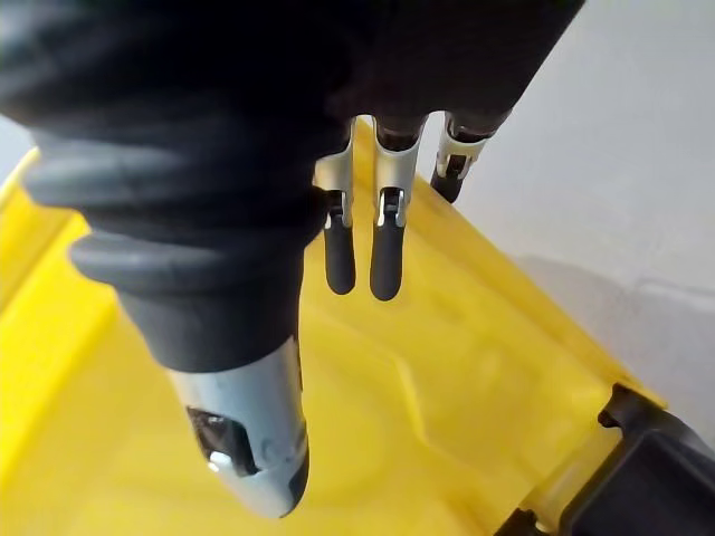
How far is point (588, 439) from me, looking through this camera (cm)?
19.9cm

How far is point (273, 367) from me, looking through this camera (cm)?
6.3cm

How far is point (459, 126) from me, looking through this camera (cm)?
9.1cm

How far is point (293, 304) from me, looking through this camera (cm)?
6.4cm

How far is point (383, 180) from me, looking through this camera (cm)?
12.0cm

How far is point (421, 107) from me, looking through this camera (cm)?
6.9cm

